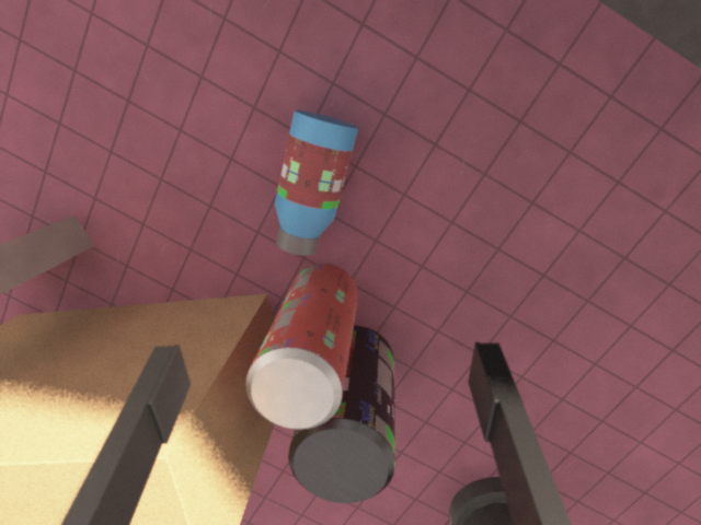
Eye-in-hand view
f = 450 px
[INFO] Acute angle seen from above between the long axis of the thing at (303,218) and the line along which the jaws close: 74°
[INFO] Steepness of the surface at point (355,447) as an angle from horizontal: 0°
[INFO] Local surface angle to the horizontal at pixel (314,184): 13°
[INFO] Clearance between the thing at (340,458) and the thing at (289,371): 0.2 inches
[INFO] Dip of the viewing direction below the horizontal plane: 69°
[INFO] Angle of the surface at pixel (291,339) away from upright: 0°
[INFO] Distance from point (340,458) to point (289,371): 2.9 inches
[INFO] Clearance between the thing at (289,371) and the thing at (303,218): 0.6 inches
